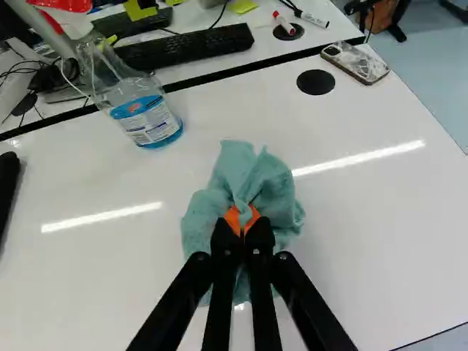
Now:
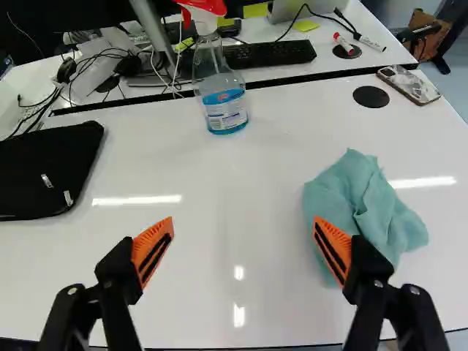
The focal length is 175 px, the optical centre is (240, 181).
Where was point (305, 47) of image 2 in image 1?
[241, 32]
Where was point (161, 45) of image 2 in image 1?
[68, 52]
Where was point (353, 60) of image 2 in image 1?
[295, 41]
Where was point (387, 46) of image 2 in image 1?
[331, 20]
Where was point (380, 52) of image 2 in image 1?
[324, 28]
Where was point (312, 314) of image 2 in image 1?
out of view
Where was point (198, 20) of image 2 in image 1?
[61, 23]
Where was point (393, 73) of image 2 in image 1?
[338, 51]
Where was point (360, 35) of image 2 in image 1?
[300, 11]
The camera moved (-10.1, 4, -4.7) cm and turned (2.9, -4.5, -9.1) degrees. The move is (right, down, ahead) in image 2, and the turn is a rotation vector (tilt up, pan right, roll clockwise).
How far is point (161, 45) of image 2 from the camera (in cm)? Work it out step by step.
Match in image 1: (68, 52)
Lens distortion: too large to triangulate
Estimated depth: about 48.8 cm
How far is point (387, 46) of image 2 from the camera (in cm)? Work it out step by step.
Match in image 1: (331, 20)
Lens distortion: too large to triangulate
Estimated depth: about 55.8 cm
